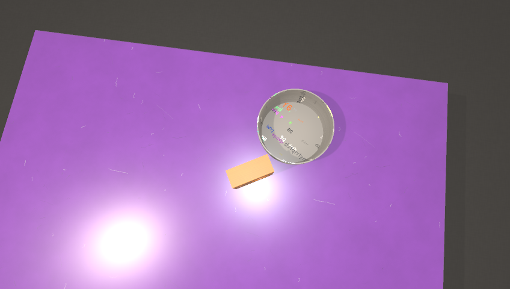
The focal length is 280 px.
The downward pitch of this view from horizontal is 80°.
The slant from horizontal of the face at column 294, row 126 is 0°.
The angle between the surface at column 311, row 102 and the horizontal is 80°.
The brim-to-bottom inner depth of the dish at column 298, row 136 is 5 cm.
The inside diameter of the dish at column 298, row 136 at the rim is 12 cm.
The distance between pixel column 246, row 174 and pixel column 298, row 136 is 13 cm.
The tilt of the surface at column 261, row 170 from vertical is 90°.
